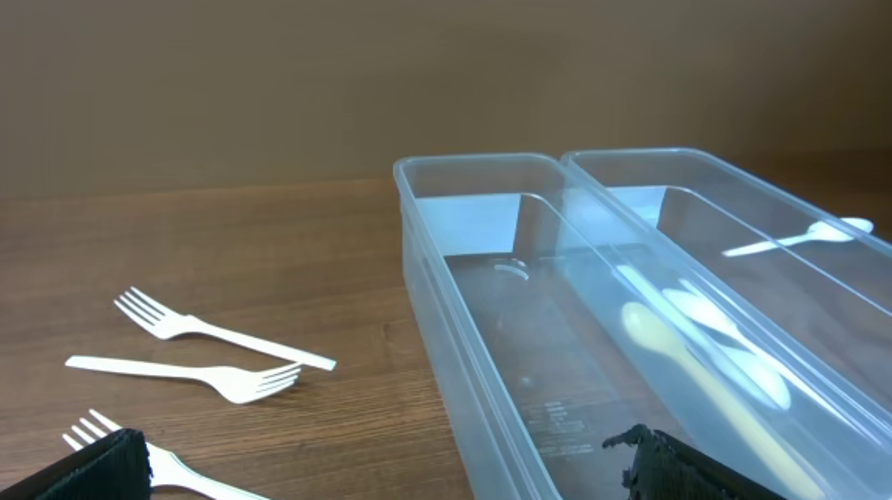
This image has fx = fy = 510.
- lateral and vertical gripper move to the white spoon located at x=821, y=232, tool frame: 27.6 cm to the right, 4.5 cm down
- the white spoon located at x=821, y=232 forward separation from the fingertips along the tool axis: 23.3 cm
